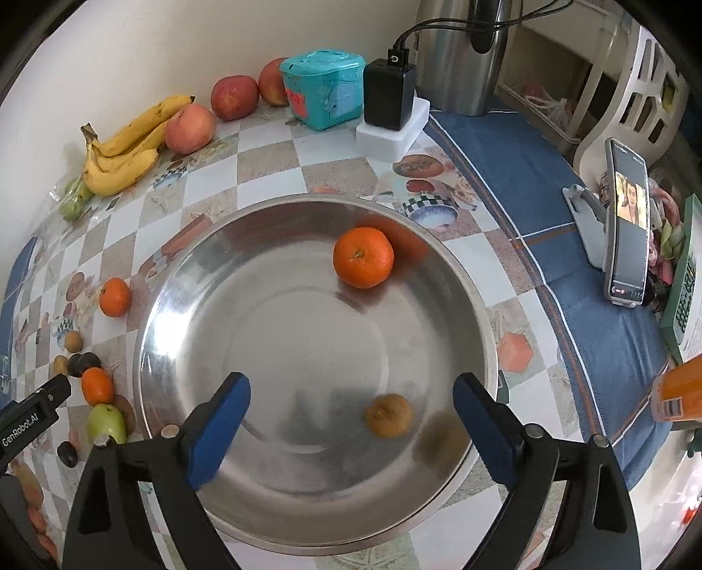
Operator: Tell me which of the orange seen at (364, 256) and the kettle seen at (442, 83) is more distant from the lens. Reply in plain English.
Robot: From the camera's viewpoint, the farther of the orange seen at (364, 256) and the kettle seen at (442, 83) is the kettle.
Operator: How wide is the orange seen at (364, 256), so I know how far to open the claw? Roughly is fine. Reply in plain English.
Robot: The orange seen at (364, 256) measures 4 cm across.
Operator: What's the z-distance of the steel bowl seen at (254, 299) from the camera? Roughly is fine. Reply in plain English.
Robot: From the lens, the steel bowl seen at (254, 299) is about 19 cm away.
